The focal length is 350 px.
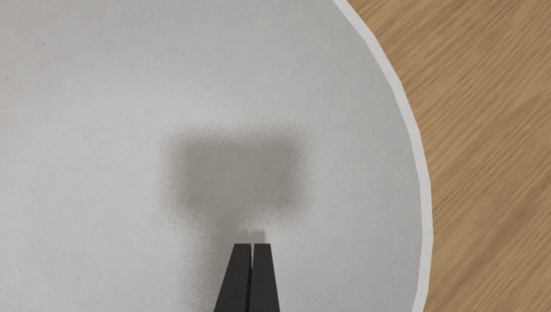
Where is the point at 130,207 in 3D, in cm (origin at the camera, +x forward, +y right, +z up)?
(11.0, -4.6, -1.6)

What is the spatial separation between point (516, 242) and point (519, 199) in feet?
0.057

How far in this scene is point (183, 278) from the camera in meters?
0.112

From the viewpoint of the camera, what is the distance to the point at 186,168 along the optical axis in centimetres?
11.4

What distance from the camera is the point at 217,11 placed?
99mm

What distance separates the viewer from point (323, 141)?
0.106 meters

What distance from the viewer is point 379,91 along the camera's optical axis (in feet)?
0.296

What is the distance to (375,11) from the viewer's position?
0.137 metres

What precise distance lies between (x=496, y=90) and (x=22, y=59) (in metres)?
0.170

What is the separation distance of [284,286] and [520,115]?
0.123 metres

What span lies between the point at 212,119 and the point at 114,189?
3.8 cm

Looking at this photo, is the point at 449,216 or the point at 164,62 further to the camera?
the point at 449,216

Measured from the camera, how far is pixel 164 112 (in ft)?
0.373

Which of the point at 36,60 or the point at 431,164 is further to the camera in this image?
the point at 431,164

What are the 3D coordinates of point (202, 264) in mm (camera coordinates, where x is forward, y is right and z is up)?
(114, -24, -35)

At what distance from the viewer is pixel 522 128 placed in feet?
0.486

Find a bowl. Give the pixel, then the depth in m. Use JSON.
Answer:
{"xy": [205, 156], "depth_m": 0.116}
